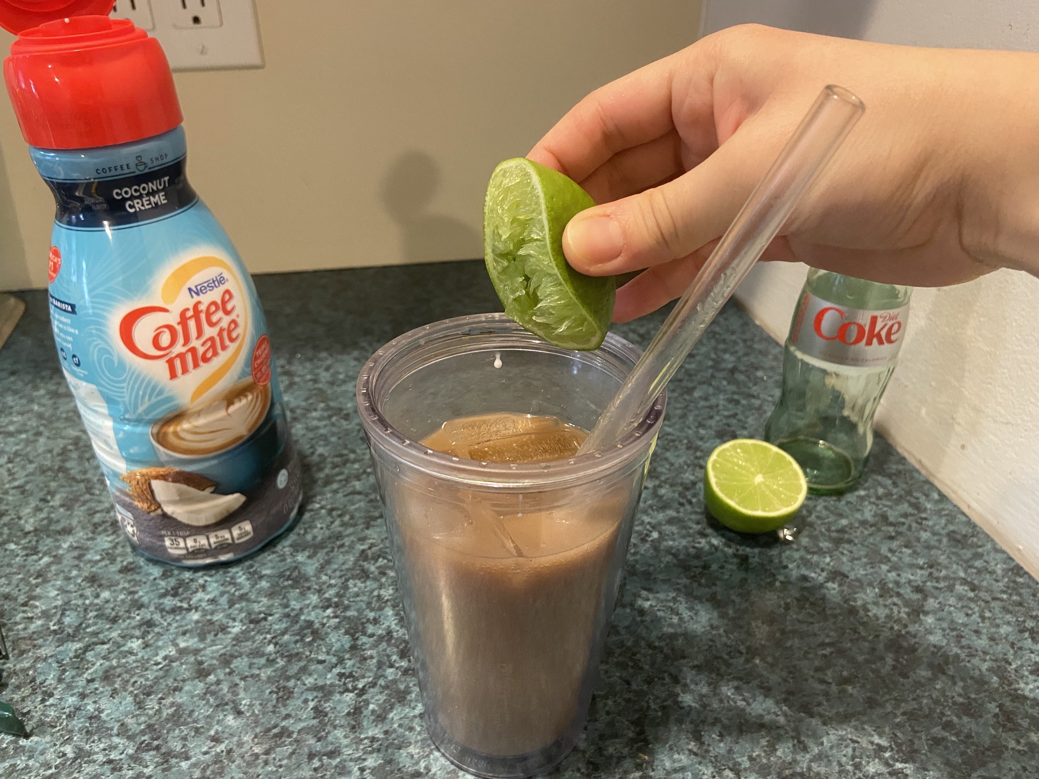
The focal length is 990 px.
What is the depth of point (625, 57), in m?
0.641
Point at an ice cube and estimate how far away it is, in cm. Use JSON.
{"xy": [496, 427], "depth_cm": 39.5}
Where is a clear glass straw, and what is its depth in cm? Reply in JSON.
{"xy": [731, 260], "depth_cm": 29.9}
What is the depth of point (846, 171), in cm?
32.1
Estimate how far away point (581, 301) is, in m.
0.326
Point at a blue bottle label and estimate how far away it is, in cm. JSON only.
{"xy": [166, 355], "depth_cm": 38.9}
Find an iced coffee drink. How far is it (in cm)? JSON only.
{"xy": [511, 588], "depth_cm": 32.9}
